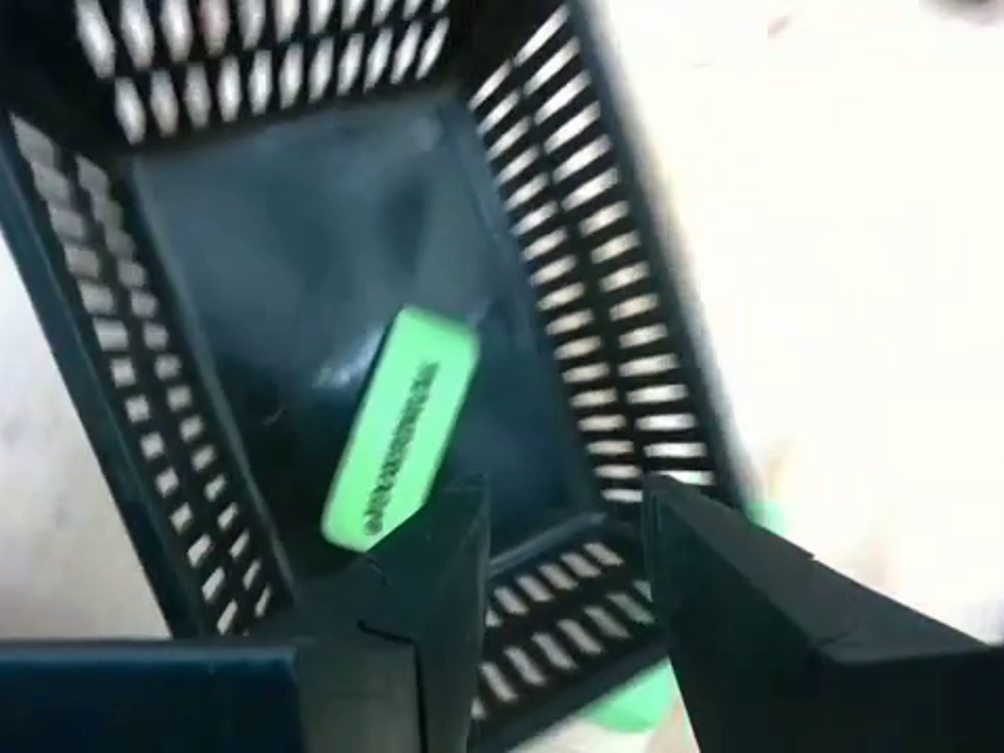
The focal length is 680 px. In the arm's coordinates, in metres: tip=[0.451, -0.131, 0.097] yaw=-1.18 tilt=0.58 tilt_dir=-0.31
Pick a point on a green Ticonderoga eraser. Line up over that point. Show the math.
Green Ticonderoga eraser: pixel (396, 450)
Going straight down, the gripper lands at: (435, 479)
Offset right in the picture ≈ -0.013 m
Offset up in the picture ≈ 0.008 m
Picture right, in the arm's axes = (cos(yaw), sin(yaw)) = (cos(-1.18), sin(-1.18)) = (0.381, -0.925)
Picture up, in the arm's axes = (-sin(yaw), cos(yaw)) = (0.925, 0.381)
Move = offset right · picture right + offset up · picture up = -0.013 · (0.381, -0.925) + 0.008 · (0.925, 0.381) = (0.002, 0.015) m
Target = tip + move = (0.451, -0.131) + (0.002, 0.015) = (0.453, -0.116) m
Distance to move = √(0.002² + 0.015²) = 0.015 m
Lined up before moving (within 0.02 m)? 0.015 < 0.02, so yes
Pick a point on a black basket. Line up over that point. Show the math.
Black basket: pixel (279, 168)
Going straight down, the gripper lands at: (435, 479)
Offset right in the picture ≈ -0.041 m
Offset up in the picture ≈ 0.075 m
Picture right, in the arm's axes = (cos(yaw), sin(yaw)) = (cos(-1.18), sin(-1.18)) = (0.381, -0.925)
Picture up, in the arm's axes = (-sin(yaw), cos(yaw)) = (0.925, 0.381)
Move = offset right · picture right + offset up · picture up = -0.041 · (0.381, -0.925) + 0.075 · (0.925, 0.381) = (0.054, 0.067) m
Target = tip + move = (0.451, -0.131) + (0.054, 0.067) = (0.505, -0.064) m
Distance to move = √(0.054² + 0.067²) = 0.086 m
Lined up before moving (within 0.02 m)? 0.086 ≥ 0.02, so no
